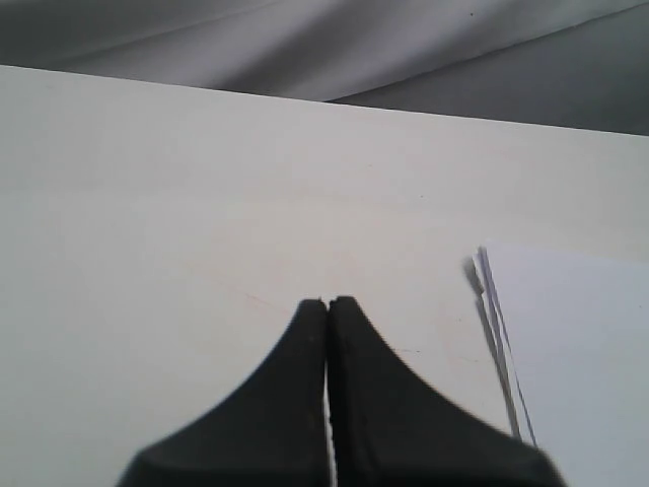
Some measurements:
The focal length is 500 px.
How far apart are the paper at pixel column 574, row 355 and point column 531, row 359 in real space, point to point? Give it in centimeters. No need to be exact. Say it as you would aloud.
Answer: Three centimetres
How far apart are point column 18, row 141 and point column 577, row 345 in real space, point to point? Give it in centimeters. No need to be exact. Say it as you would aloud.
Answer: Fifty-three centimetres
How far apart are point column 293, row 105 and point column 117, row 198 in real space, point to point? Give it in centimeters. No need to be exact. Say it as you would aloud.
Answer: Twenty-eight centimetres
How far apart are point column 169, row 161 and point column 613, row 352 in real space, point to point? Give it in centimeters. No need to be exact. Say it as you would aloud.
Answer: Forty-one centimetres
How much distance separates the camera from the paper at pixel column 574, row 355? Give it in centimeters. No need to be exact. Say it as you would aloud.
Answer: Thirty-five centimetres
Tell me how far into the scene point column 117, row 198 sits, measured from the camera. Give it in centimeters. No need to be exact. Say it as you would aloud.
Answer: Forty-four centimetres
